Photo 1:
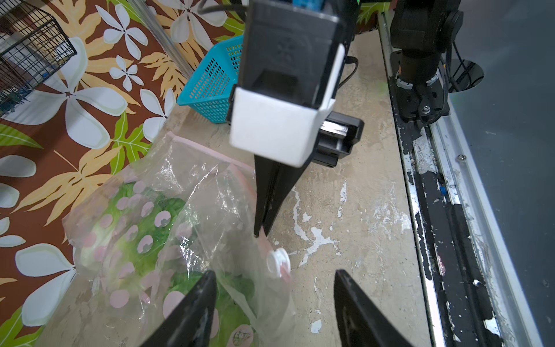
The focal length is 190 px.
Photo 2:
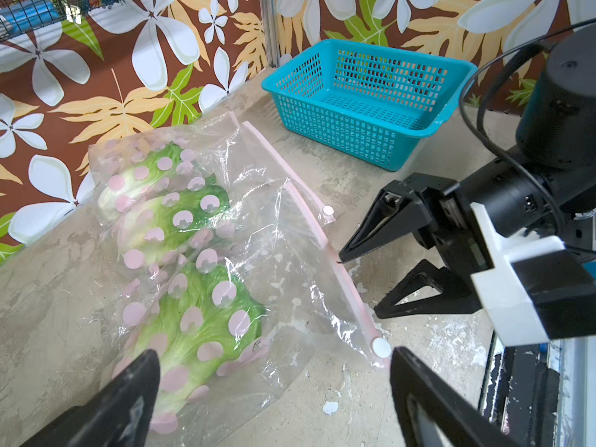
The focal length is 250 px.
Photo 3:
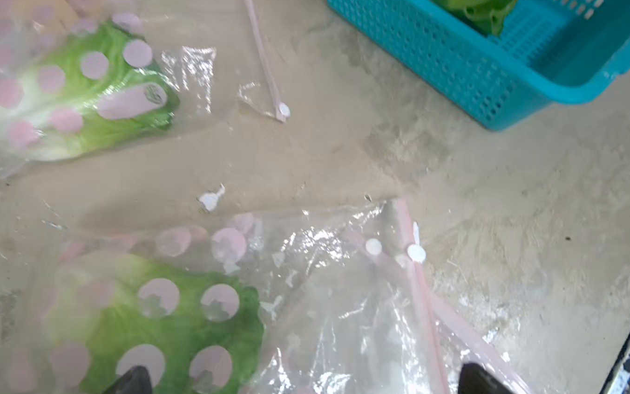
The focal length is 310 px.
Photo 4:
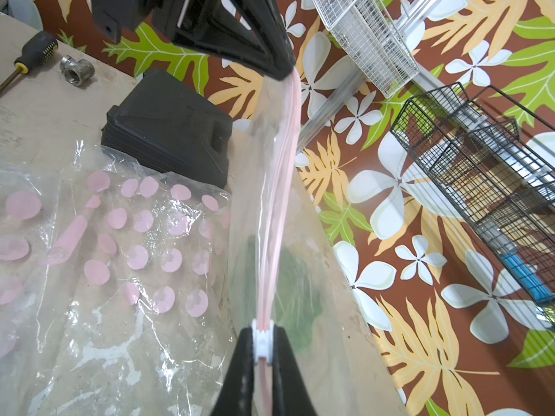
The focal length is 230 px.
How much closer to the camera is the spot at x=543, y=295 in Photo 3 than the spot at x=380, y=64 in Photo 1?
16.7 centimetres

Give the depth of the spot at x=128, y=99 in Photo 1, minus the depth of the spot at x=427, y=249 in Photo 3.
31.5 centimetres

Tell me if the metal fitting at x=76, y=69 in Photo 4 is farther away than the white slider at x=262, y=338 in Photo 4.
yes

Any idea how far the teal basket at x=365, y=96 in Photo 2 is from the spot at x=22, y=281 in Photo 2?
79.2 centimetres

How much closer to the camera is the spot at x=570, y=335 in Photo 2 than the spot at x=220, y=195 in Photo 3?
20.1 centimetres

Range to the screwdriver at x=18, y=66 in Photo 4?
30.5 centimetres

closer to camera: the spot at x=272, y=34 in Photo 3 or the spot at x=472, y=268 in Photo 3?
the spot at x=472, y=268 in Photo 3

